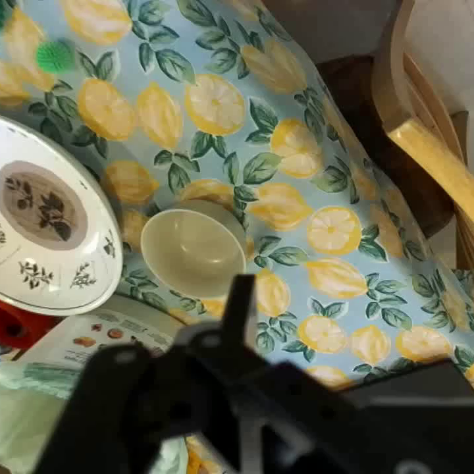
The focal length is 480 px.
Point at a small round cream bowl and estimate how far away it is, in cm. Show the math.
Location: (194, 250)
Edge pixels: (141, 249), (243, 249)
Apparent size = 243 - 141 = 102 px
True size ≈ 13.9 cm
Depth = focal length * true size / apparent size = 480 * 13.9 / 102 = 65.4 cm
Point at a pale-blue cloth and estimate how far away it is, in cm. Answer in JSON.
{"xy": [329, 231], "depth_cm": 65.4}
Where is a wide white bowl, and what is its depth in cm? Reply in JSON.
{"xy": [10, 210], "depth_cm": 76.2}
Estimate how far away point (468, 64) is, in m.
1.222
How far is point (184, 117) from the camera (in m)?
0.608
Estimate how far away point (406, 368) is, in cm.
76.7
